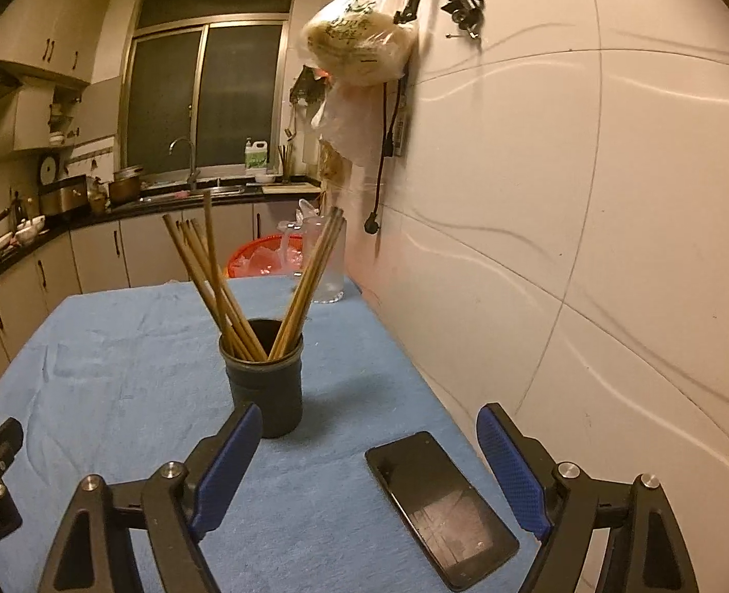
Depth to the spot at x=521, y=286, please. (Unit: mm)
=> 370 millimetres
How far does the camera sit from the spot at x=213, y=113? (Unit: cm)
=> 170.3 centimetres
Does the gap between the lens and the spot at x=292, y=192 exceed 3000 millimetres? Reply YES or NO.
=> NO
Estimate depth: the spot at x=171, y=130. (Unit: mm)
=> 1628 millimetres
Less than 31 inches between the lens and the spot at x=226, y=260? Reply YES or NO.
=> NO
